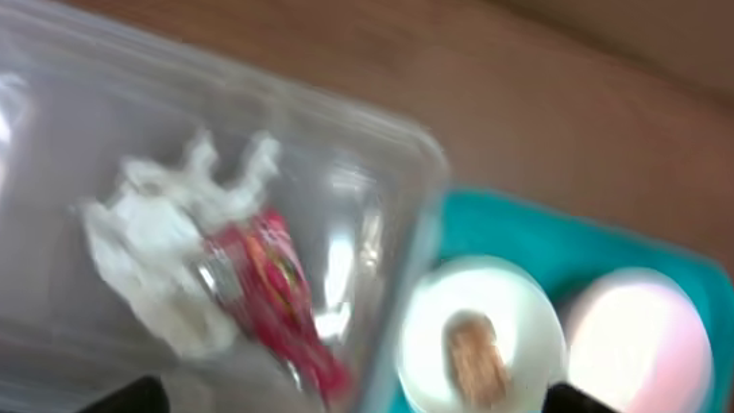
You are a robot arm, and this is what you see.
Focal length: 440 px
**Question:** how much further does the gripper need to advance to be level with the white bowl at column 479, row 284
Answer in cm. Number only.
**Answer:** 19.1

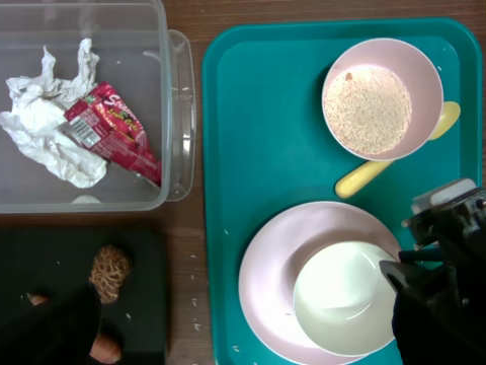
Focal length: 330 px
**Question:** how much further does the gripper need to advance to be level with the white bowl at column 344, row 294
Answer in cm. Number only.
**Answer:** 21.2

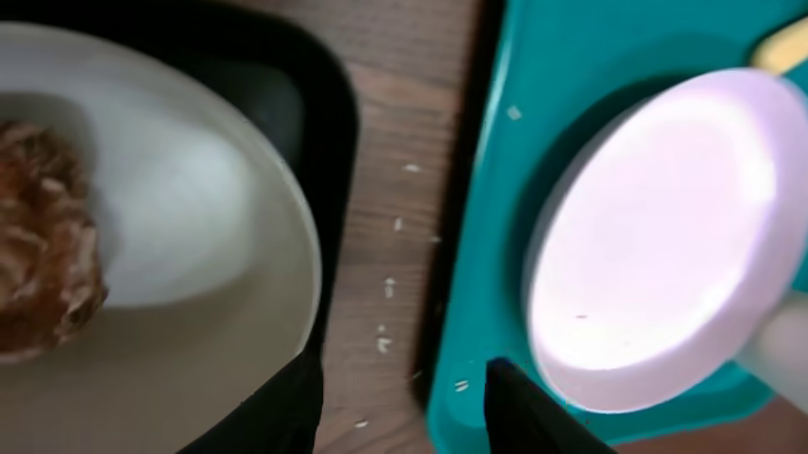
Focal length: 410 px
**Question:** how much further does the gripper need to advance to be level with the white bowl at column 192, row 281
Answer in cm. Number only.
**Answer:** 5.6

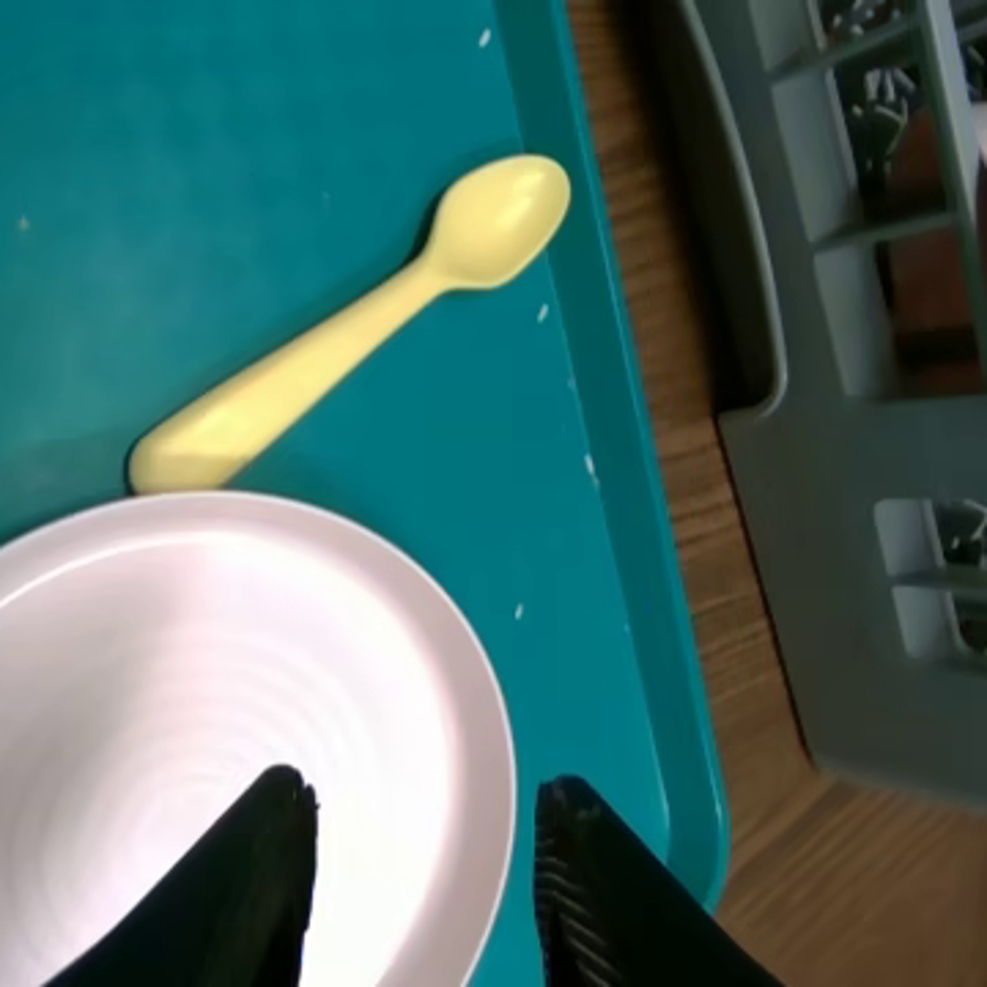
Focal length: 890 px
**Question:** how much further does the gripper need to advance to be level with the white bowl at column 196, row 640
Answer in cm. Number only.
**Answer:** 12.4

